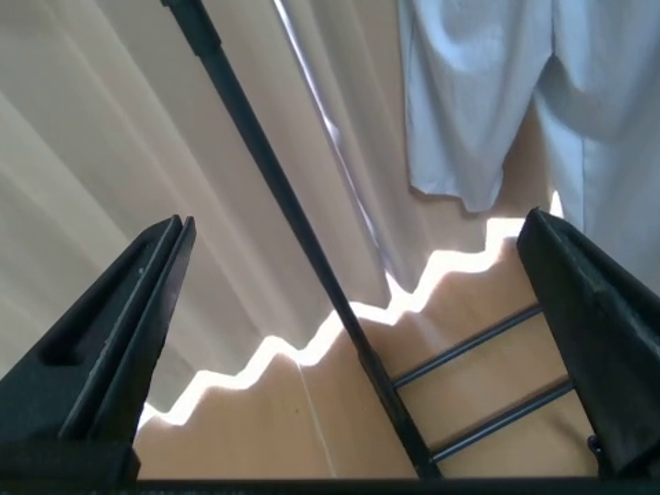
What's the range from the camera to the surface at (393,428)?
Depth: 79.9 cm.

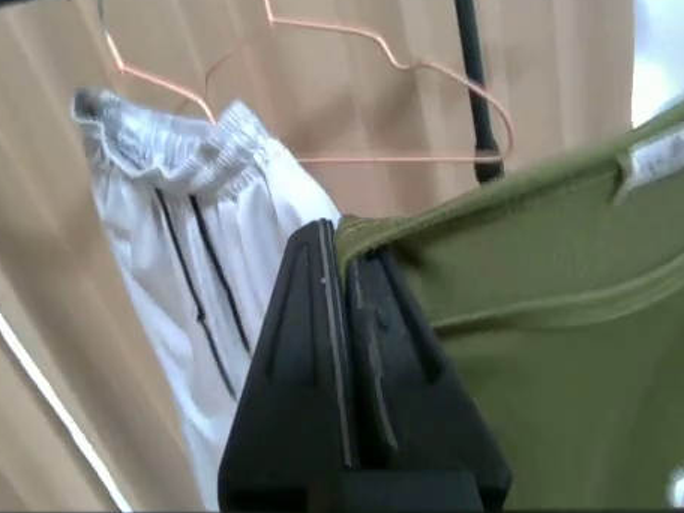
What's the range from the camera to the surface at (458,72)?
Depth: 86.0 cm.

